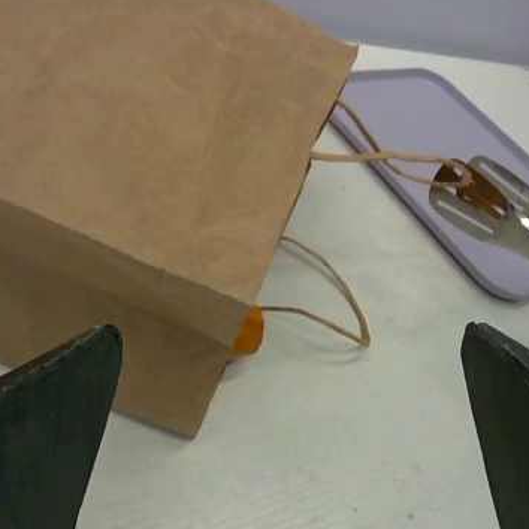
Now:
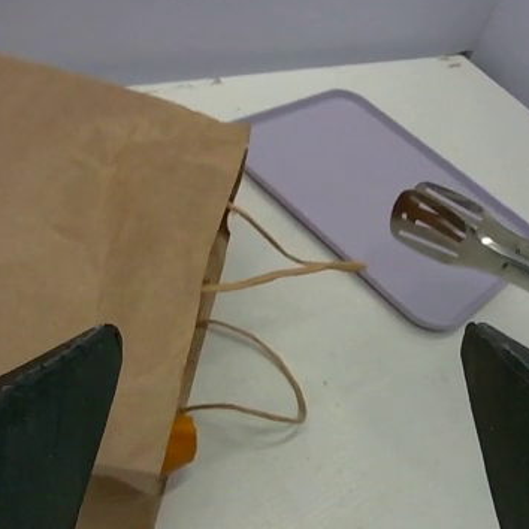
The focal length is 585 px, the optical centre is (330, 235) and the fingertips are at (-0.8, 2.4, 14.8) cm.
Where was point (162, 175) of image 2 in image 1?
[274, 60]
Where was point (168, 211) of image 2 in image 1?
[279, 89]
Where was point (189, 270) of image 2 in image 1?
[299, 136]
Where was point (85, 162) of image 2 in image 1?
[204, 32]
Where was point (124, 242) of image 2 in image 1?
[235, 104]
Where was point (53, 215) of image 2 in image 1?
[170, 65]
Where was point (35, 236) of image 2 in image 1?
[151, 78]
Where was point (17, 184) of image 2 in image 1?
[139, 32]
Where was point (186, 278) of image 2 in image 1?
[295, 143]
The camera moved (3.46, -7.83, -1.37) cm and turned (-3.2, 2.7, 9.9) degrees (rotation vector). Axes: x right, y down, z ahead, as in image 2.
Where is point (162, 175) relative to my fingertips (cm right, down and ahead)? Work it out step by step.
In image 1: (274, 60)
Lens distortion: small
With the camera's turn undone = (274, 60) rotated by (3.2, -2.7, -9.9) degrees = (212, 38)
Parallax in y = 38 - 175 = -137 px
Pixels from centre = 38 - 235 = -197 px
Depth = (focal length · move down - pixels from centre · move ahead) / parallax = (585 · (-7.83) - (-197) · (-1.37)) / (-137) = (-4580.55 - 269.89) / (-137) = -4850.44 / (-137) = 35.4 cm
Right of the camera = (x - centre x) · depth / focal length = (162 - 330) · 35.4 / 585 = -10.2 cm
Down from the camera = (y - centre y) · depth / focal length = (175 - 235) · 35.4 / 585 = -3.6 cm
From the fingertips = (right, down, depth) - fingertips = (-10.2, -3.6, 35.4) - (-0.8, 2.4, 14.8) = (-9.4, -6.0, 20.6) cm
Between the fingers? no
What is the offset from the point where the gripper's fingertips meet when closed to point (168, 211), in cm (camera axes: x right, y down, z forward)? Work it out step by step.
In image 1: (279, 89)
Lens distortion: small
With the camera's turn undone = (279, 89) rotated by (3.2, -2.7, -9.9) degrees = (222, 67)
Parallax in y = 67 - 211 = -144 px
Pixels from centre = 67 - 235 = -168 px
Depth = (focal length · move down - pixels from centre · move ahead) / parallax = (585 · (-7.83) - (-168) · (-1.37)) / (-144) = (-4580.55 - 230.16) / (-144) = -4810.71 / (-144) = 33.4 cm
Right of the camera = (x - centre x) · depth / focal length = (168 - 330) · 33.4 / 585 = -9.2 cm
Down from the camera = (y - centre y) · depth / focal length = (211 - 235) · 33.4 / 585 = -1.4 cm
From the fingertips = (right, down, depth) - fingertips = (-9.2, -1.4, 33.4) - (-0.8, 2.4, 14.8) = (-8.4, -3.8, 18.6) cm
Between the fingers? no
